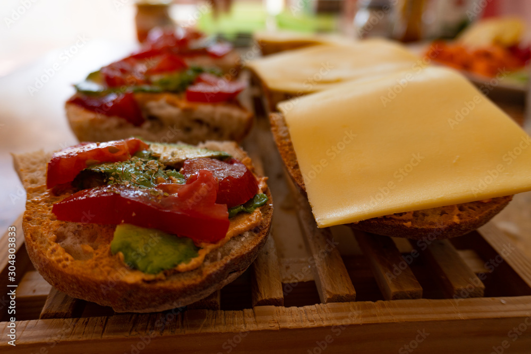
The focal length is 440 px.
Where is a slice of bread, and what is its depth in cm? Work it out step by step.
Location: (106, 271)
Endpoints: (24, 233), (242, 271)
Size in the image = sqrt((242 - 24)^2 + (271 - 233)^2) = 221 px
Real size ≈ 7.5 cm
Depth = focal length * real size / size in the image = 440 * 7.5 / 221 = 14.9 cm
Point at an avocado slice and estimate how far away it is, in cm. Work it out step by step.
Location: (152, 248)
Endpoints: (111, 242), (196, 256)
Size in the image = sqrt((196 - 111)^2 + (256 - 242)^2) = 86 px
Real size ≈ 2.8 cm
Depth = focal length * real size / size in the image = 440 * 2.8 / 86 = 14.3 cm
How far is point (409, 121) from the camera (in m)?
0.19
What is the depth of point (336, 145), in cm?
18.9
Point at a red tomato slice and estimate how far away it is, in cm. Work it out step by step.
Location: (152, 208)
Endpoints: (53, 205), (227, 212)
Size in the image = sqrt((227 - 53)^2 + (212 - 205)^2) = 174 px
Real size ≈ 5.8 cm
Depth = focal length * real size / size in the image = 440 * 5.8 / 174 = 14.7 cm
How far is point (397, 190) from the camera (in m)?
0.17
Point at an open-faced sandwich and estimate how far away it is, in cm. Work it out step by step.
Location: (143, 221)
Endpoints: (24, 221), (271, 218)
Size in the image = sqrt((271 - 24)^2 + (221 - 218)^2) = 247 px
Real size ≈ 8.5 cm
Depth = focal length * real size / size in the image = 440 * 8.5 / 247 = 15.1 cm
